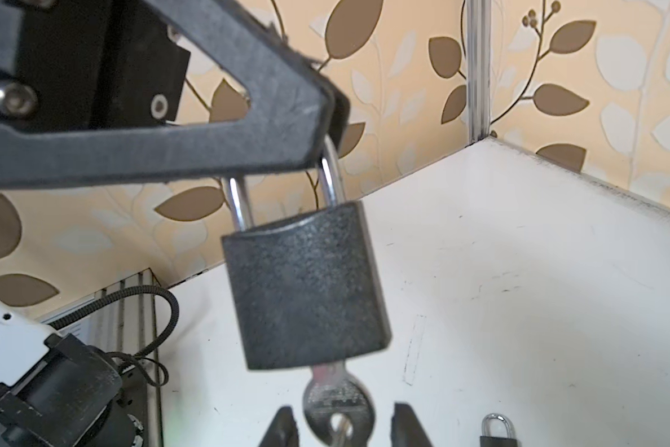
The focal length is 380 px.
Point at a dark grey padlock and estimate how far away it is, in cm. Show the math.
Position in the image: (311, 314)
Opposite edges: (228, 274), (369, 243)
Apparent span = sqrt((369 - 228)^2 + (274 - 243)^2) = 144 px
Real span: about 3.1 cm
Depth = focal length * real span / apparent span = 380 * 3.1 / 144 = 8.2 cm
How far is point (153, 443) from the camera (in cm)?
41.3
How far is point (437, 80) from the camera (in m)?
0.783
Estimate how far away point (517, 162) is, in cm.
72.0
